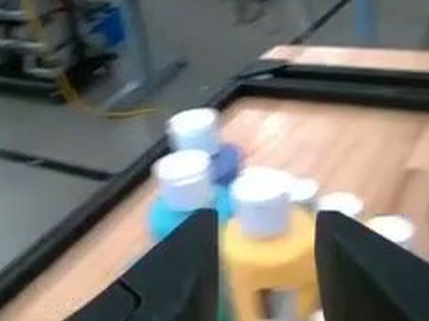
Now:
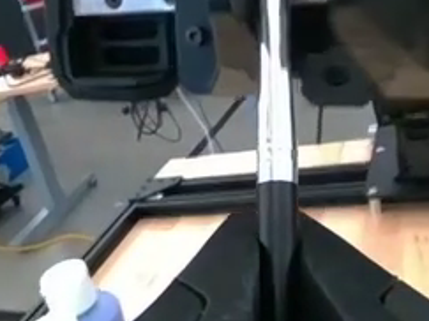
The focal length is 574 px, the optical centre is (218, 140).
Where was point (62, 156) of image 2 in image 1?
[156, 32]
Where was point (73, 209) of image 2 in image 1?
[160, 85]
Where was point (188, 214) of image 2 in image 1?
[290, 98]
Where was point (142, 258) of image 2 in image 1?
[241, 132]
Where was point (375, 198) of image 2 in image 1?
out of view
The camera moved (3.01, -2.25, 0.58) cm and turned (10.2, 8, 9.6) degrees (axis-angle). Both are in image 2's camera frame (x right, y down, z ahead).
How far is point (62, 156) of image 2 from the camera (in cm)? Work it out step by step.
In image 1: (156, 32)
Lens distortion: small
With the camera's turn undone = (156, 32) rotated by (-10.2, -8, -9.6) degrees = (66, 152)
Parallax in x = 66 − 62 = 4 px, too small to triangulate
Depth by eye ≈ 385.8 cm
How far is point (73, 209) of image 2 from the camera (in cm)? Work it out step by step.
In image 1: (160, 85)
Lens distortion: small
With the camera's turn undone = (160, 85) rotated by (-10.2, -8, -9.6) degrees = (77, 205)
Parallax in x = 77 − 73 = 4 px, too small to triangulate
Depth by eye ≈ 300.1 cm
